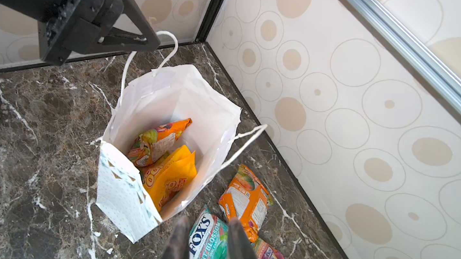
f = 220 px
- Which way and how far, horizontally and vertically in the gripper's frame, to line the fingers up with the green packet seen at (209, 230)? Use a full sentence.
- The gripper should go 0.6 cm to the right and 34.5 cm down.
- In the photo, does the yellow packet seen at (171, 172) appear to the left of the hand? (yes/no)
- yes
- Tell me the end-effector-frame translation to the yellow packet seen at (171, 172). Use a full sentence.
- Move the gripper 6.2 cm to the left, 17.6 cm down and 23.1 cm forward.
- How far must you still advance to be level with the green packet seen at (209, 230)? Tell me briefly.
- Still 24.8 cm.
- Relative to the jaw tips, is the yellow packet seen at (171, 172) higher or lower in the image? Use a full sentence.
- In the image, the yellow packet seen at (171, 172) appears higher than the jaw tips.
